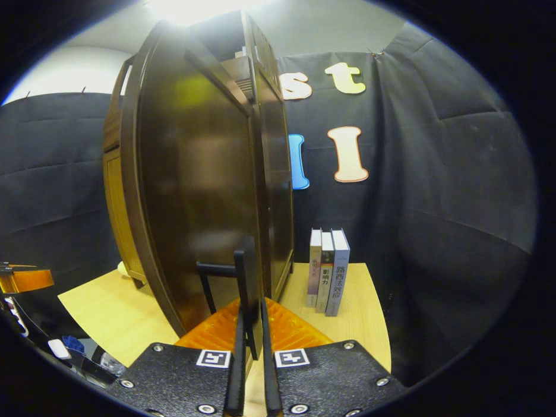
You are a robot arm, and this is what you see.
Roughly how far is the surface at (x=348, y=195) from the table near (x=115, y=310) in the actual scene?
[A] 317.8 cm
[B] 65.6 cm
[C] 187.8 cm
[D] 111.0 cm

D

what is the distance from camera to the surface at (x=328, y=84) minus the distance to the table near (x=115, y=310)
[A] 43.5 cm
[B] 71.9 cm

A

Looking at this photo, what's the depth of the surface at (x=364, y=335)?
[A] 90.8 cm
[B] 149.1 cm
[C] 33.7 cm
[D] 55.3 cm

C

Distance from the surface at (x=414, y=233) to the surface at (x=265, y=230)?
[A] 24.6 cm
[B] 38.0 cm
[C] 90.8 cm
[D] 58.7 cm

D

What's nearer the camera in this picture, the surface at (x=348, y=195) or the surface at (x=269, y=109)?
[A] the surface at (x=269, y=109)
[B] the surface at (x=348, y=195)

A

What distance separates the surface at (x=293, y=110) from the camera?
[A] 42.0 cm
[B] 83.2 cm

B

What's the camera depth reading for the surface at (x=414, y=233)?
[A] 57.2 cm
[B] 20.5 cm
[C] 95.6 cm
[D] 34.2 cm

A

